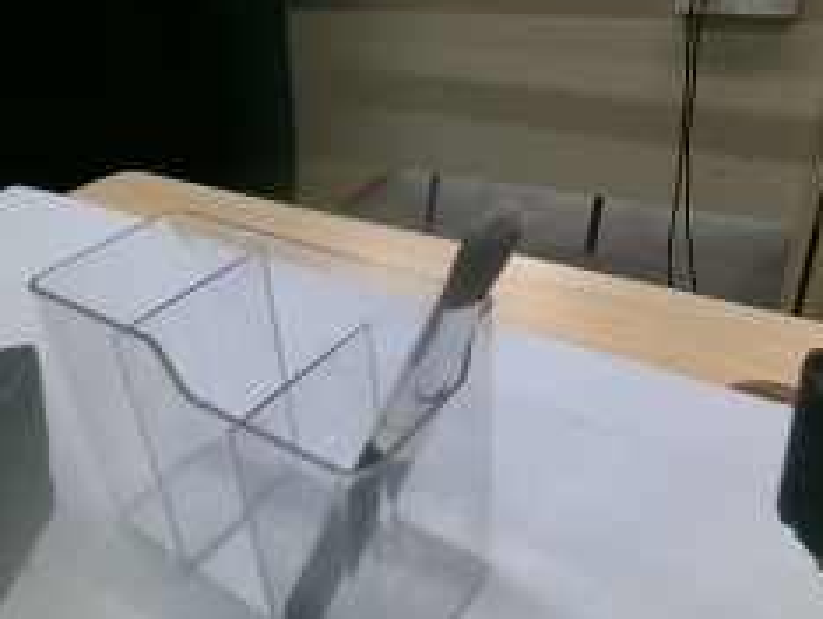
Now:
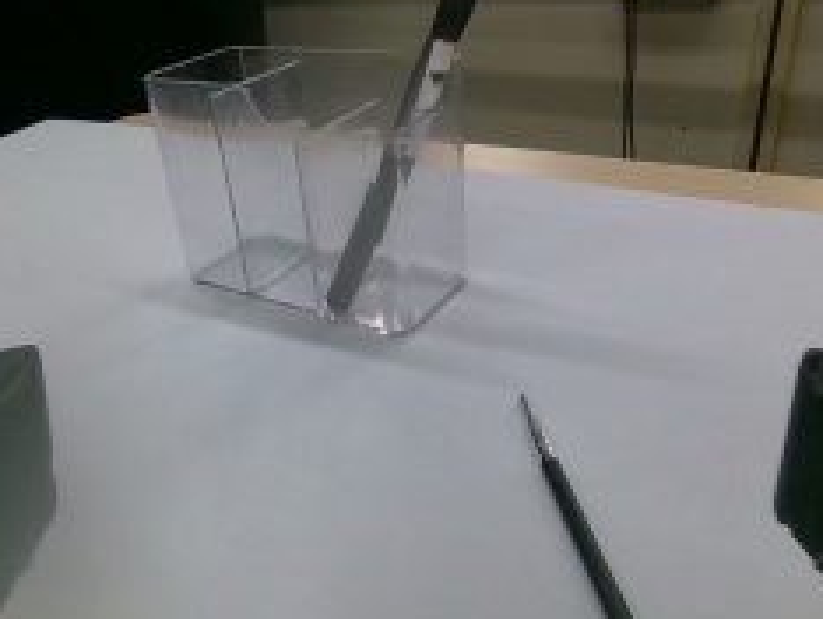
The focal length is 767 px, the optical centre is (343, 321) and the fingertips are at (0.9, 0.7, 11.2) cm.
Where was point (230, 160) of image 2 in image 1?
[146, 418]
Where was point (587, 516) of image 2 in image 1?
out of view
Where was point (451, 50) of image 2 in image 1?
[474, 318]
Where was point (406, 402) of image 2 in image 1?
out of view
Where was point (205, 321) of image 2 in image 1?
[125, 613]
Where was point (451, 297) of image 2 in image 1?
[465, 609]
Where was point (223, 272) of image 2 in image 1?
[149, 519]
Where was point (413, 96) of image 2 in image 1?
[416, 374]
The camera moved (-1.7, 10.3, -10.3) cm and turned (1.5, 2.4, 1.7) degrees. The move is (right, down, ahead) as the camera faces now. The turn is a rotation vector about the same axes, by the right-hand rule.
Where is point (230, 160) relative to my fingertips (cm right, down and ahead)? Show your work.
In image 1: (146, 418)
Lens distortion: small
Without the rotation = (146, 418) rotated by (-1.5, -2.4, -1.7) degrees = (114, 446)
Disparity in y = 446 - 160 = 286 px
Pixels from centre = 446 - 321 = 125 px
Depth = (focal length * move down - pixels from centre * move ahead) / disparity = (767 * 10.3 - 125 * (-10.3)) / 286 = (7900.1 - (-1287.5)) / 286 = 9187.6 / 286 = 32.1 cm
Right of the camera = (x - centre x) * depth / focal length = (230 - 343) * 32.1 / 767 = -4.7 cm
Down from the camera = (y - centre y) * depth / focal length = (160 - 321) * 32.1 / 767 = -6.7 cm
Offset = (right, down, depth) - fingertips = (-4.7, -6.7, 32.1) - (0.9, 0.7, 11.2) = (-5.6, -7.4, 20.9) cm
If I closed now, would that point be between the fingertips? no
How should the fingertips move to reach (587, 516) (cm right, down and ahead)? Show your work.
In image 1: out of view, so can't triangulate
Estimated depth: about 22.0 cm
Right of the camera = (x - centre x) * depth / focal length = (587 - 343) * 22.0 / 767 = 7.0 cm
Down from the camera = (y - centre y) * depth / focal length = (516 - 321) * 22.0 / 767 = 5.6 cm
Offset = (right, down, depth) - fingertips = (7.0, 5.6, 22.0) - (0.9, 0.7, 11.2) = (6.1, 4.9, 10.8) cm
If I closed now, would that point be between the fingertips? no
